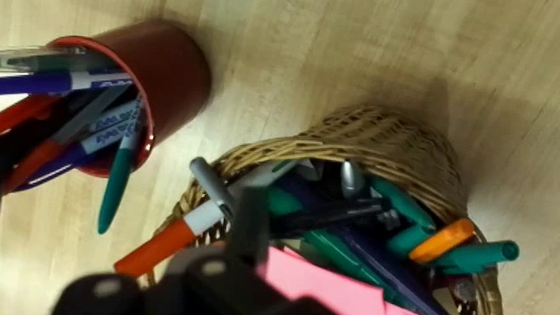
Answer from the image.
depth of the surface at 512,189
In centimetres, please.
37.0 cm
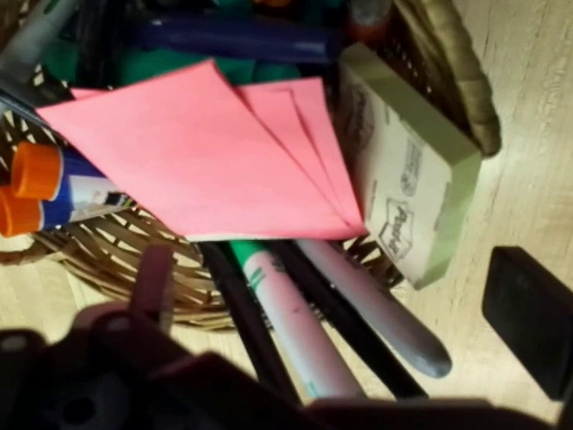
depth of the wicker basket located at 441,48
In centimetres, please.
12.3 cm
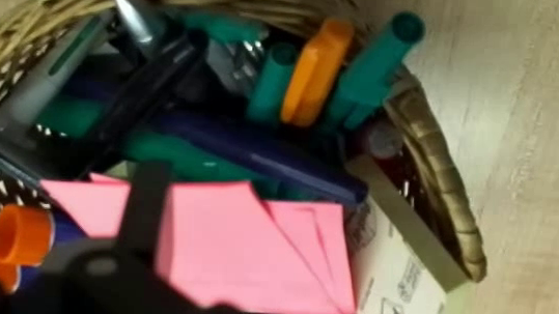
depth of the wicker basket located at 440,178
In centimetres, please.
19.4 cm
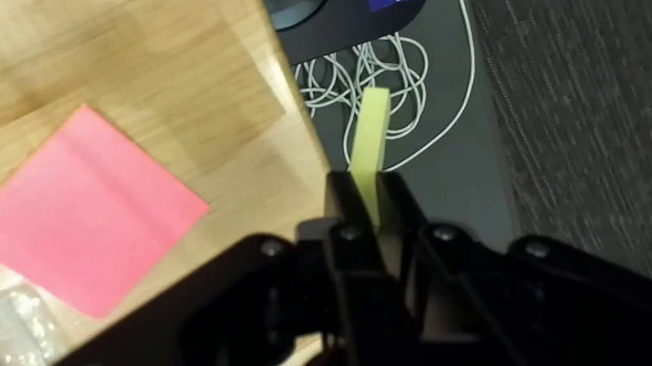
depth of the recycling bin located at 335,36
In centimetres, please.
75.5 cm
